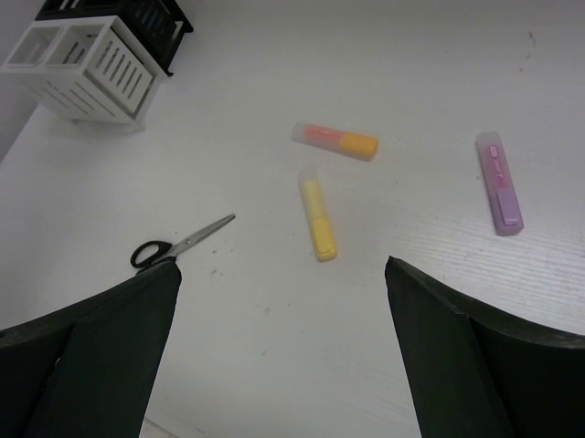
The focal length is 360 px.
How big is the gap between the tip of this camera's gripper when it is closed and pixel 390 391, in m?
0.262

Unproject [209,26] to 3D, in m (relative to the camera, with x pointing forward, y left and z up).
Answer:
(0.640, 0.151, 0.350)

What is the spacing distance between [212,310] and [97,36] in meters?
0.410

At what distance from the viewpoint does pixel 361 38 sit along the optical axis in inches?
20.48

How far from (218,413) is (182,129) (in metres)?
0.405

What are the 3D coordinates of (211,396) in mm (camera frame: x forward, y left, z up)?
(396, 91, -194)

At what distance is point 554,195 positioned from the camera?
14.34 inches

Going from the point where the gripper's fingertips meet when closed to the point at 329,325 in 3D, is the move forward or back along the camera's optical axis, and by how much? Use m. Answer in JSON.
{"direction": "forward", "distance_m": 0.236}

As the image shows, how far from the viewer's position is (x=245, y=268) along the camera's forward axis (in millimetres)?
441

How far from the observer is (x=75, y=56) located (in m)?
0.545

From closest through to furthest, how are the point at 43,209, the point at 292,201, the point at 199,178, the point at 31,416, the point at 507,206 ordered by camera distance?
the point at 31,416
the point at 507,206
the point at 292,201
the point at 199,178
the point at 43,209

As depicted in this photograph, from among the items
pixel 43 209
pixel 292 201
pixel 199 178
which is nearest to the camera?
pixel 292 201

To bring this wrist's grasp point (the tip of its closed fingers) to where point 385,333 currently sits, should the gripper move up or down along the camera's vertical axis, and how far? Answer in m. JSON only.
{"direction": "down", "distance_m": 0.095}

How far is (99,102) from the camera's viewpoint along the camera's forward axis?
540 millimetres

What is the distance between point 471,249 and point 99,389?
0.364 metres

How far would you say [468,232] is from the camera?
1.237ft

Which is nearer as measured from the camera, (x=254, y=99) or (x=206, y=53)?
(x=254, y=99)

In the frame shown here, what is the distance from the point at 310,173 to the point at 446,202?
164 millimetres

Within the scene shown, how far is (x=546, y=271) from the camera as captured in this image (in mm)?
342

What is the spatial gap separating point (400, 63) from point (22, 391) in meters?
0.522

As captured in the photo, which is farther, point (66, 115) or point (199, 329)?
point (66, 115)

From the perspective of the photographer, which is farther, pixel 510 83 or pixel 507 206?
pixel 510 83

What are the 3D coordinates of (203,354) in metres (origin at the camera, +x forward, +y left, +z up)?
(0.417, 0.106, -0.155)

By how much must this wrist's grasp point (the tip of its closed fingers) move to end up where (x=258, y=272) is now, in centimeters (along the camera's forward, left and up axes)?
(28.5, 3.8, -4.2)

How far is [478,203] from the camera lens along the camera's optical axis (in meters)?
0.385

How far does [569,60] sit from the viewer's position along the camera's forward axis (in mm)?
412

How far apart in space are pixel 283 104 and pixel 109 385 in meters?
0.475
